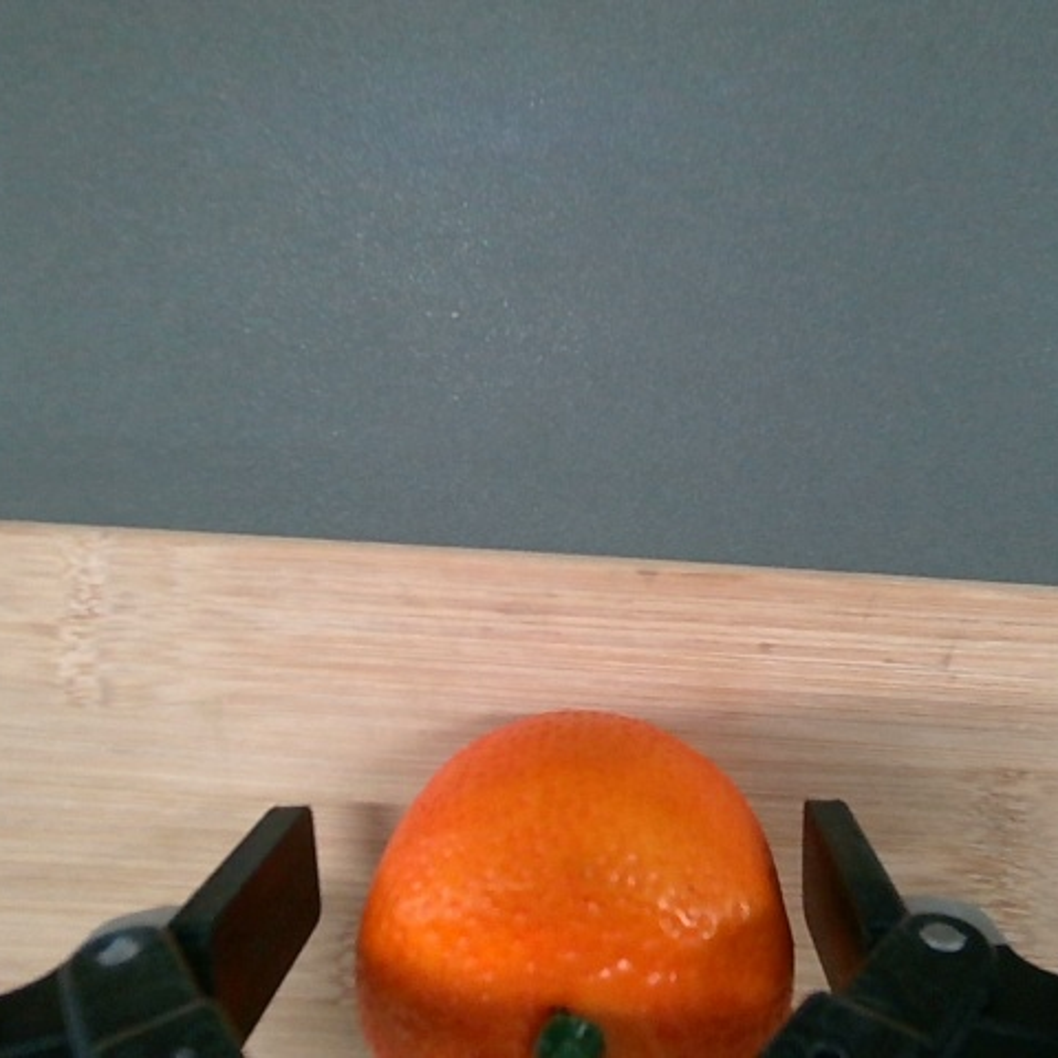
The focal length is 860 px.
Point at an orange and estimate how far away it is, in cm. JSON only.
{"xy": [574, 898], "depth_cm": 11.6}
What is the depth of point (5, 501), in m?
0.183
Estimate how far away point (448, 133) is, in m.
0.181
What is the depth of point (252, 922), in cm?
12.5
